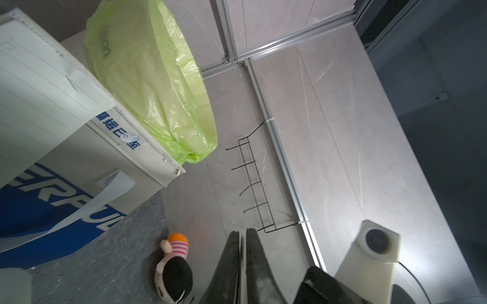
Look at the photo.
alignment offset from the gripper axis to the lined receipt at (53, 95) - 141 millimetres left, then 62 millimetres up
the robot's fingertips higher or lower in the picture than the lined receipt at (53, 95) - lower
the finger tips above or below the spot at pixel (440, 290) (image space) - above
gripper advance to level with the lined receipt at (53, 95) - 66 millimetres
